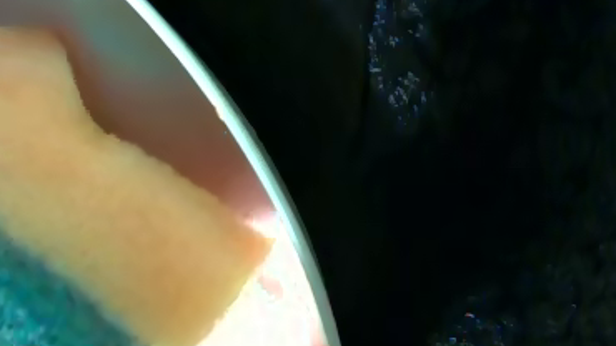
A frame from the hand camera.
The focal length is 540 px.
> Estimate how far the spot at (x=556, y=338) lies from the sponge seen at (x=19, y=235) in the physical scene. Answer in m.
0.082 m
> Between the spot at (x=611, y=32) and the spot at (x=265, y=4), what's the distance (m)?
0.049 m
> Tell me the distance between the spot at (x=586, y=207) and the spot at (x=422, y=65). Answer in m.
0.032 m
